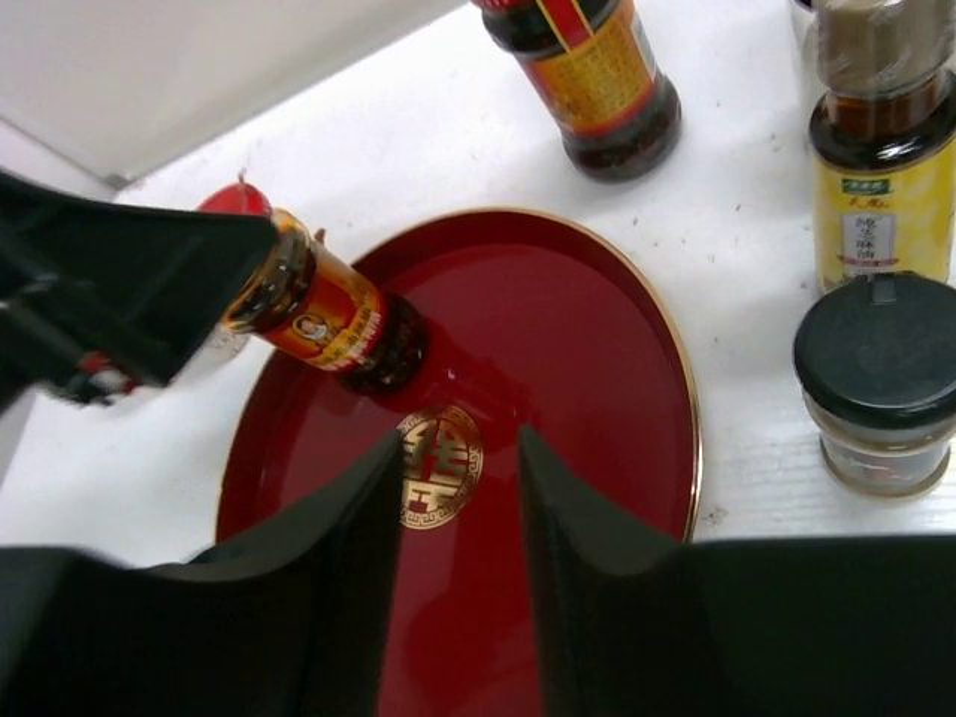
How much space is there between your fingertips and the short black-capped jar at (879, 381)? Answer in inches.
roughly 4.0 inches
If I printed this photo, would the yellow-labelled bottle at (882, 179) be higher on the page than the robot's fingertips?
yes
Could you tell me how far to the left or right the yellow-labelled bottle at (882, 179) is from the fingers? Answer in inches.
4.7 inches to the right
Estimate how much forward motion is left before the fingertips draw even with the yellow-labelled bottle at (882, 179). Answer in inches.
roughly 2.5 inches
